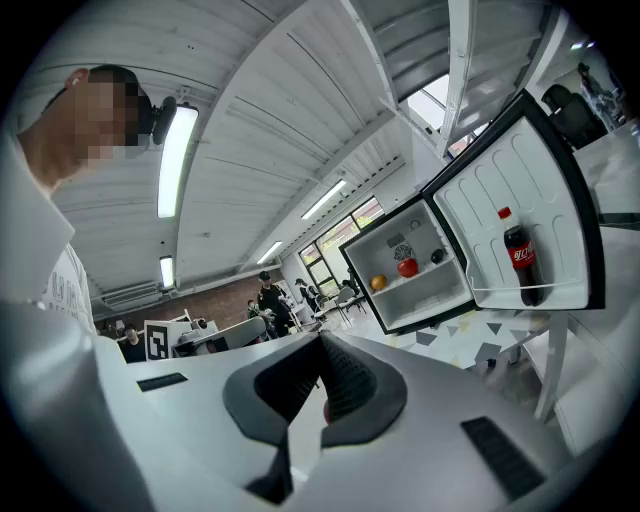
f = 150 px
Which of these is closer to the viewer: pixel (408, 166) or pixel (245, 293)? pixel (408, 166)
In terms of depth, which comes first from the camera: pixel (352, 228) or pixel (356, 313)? pixel (356, 313)
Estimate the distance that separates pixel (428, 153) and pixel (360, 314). 14.2 feet
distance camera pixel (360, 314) 11.1 feet
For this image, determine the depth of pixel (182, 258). 8.5 feet
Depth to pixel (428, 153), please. 9.3 feet
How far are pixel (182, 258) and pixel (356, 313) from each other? 13.6 feet
